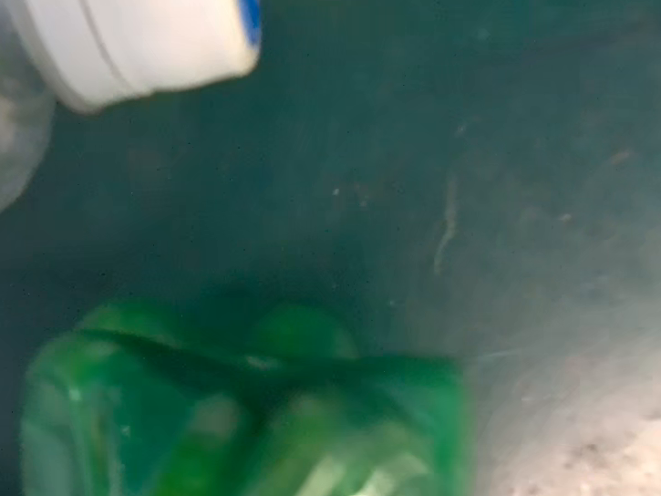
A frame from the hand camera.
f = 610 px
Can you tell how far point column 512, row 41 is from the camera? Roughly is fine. Looks like 0.10 m.
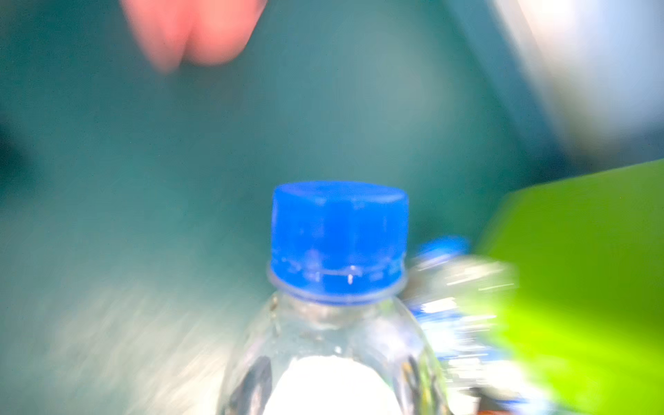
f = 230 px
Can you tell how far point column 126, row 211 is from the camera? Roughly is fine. Looks like 0.17 m.
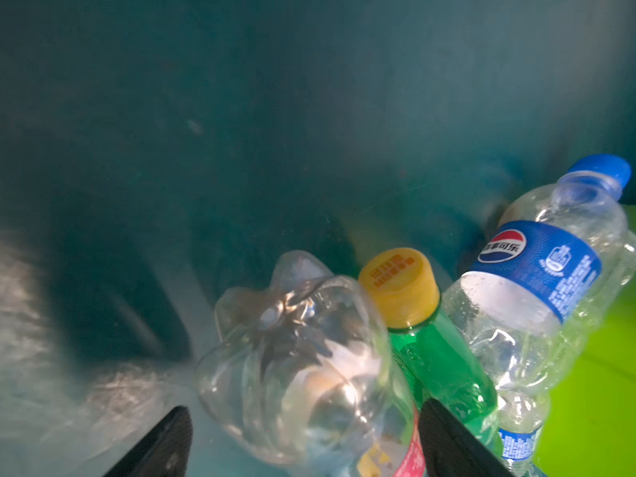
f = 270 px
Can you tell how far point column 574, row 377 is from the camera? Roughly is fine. Looks like 0.24 m.
